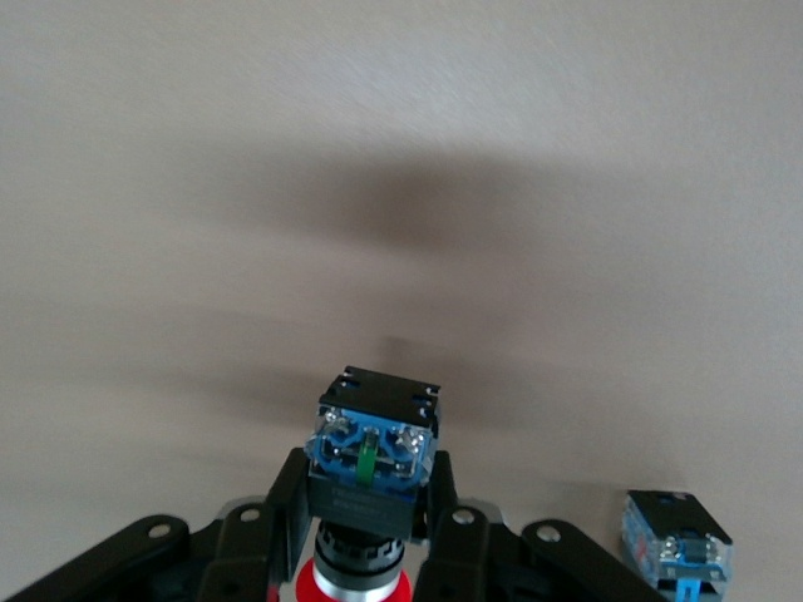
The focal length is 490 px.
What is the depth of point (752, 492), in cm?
22.0
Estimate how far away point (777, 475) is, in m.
0.217
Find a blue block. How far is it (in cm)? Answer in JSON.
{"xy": [678, 541], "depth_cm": 19.7}
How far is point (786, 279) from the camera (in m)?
0.190
